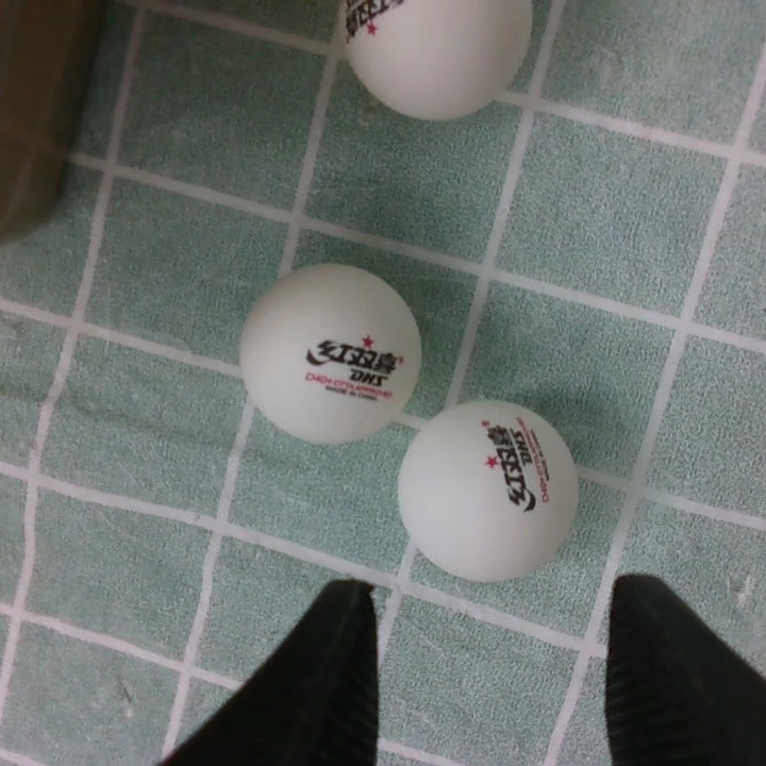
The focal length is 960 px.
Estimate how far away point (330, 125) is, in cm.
23.1
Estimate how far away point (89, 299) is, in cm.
24.5
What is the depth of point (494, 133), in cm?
22.7
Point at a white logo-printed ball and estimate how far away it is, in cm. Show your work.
Location: (437, 51)
Edge pixels: (349, 60), (522, 60)
Size in pixels = 522 - 349 = 173 px
Real size: about 3.6 cm
Depth = focal length * real size / size in pixels = 960 * 3.6 / 173 = 20.0 cm
